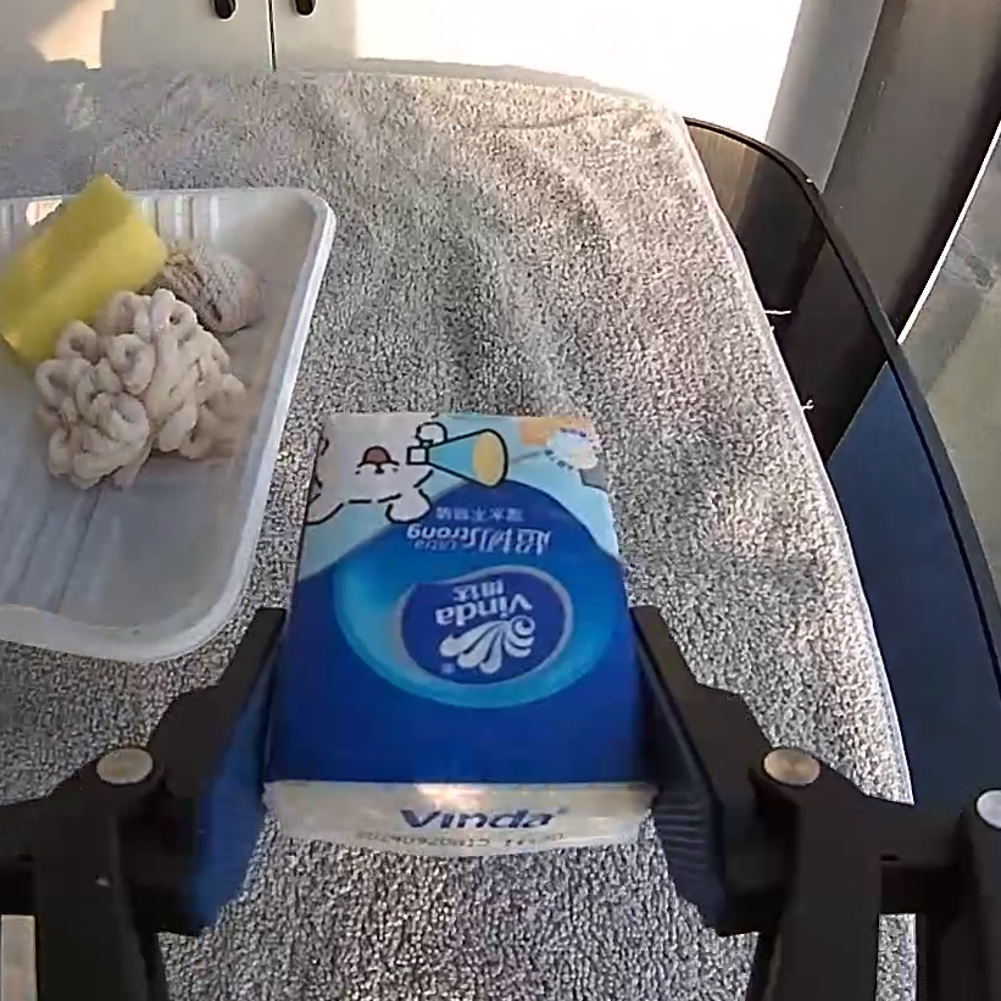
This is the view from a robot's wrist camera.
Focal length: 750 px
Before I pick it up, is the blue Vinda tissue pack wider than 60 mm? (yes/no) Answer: no
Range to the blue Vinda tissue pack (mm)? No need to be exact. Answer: 94 mm
